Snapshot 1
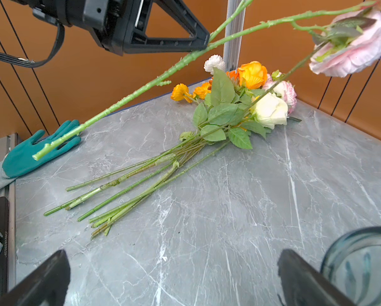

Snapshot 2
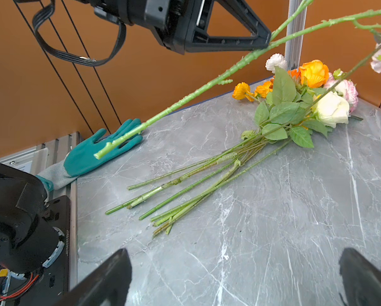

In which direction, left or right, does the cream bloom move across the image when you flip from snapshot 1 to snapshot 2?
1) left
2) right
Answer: 2
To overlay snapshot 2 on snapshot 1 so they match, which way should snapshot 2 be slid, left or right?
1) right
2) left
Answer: 2
